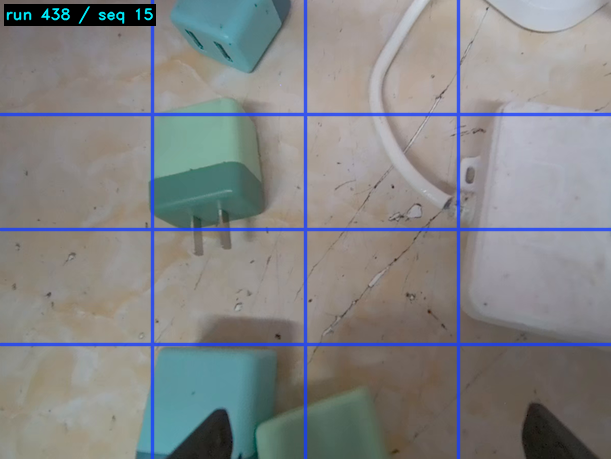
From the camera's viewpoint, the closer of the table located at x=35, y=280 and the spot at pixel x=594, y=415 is the spot at pixel x=594, y=415.
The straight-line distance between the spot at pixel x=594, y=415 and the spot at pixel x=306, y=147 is 6.4 inches.
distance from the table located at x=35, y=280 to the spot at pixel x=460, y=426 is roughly 8.2 inches
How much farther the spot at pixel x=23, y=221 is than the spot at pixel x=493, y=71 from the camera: 2.1 inches.
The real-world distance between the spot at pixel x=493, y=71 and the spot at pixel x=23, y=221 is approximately 9.8 inches.
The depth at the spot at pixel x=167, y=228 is 7.3 inches.
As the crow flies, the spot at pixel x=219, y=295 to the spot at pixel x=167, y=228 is 1.7 inches.
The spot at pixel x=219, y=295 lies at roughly 6.6 inches from the camera.
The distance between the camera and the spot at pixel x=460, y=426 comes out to 4.9 inches.
